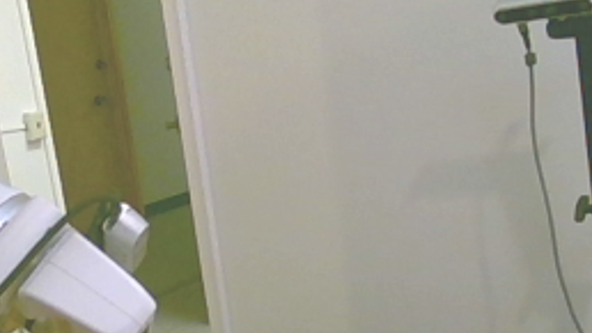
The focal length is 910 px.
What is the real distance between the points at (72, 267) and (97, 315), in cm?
3.3
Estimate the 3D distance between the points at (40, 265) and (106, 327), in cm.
5.6
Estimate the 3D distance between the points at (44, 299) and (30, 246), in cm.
3.6
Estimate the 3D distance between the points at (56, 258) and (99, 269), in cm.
2.7
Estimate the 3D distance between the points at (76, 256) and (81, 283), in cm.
1.8
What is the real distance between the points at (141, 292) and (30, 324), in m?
0.111
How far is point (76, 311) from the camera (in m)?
0.522
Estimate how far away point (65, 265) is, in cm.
53.1
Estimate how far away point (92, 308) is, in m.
0.523
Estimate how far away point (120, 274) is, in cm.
53.1
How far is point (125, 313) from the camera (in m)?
0.525
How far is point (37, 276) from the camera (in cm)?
53.0
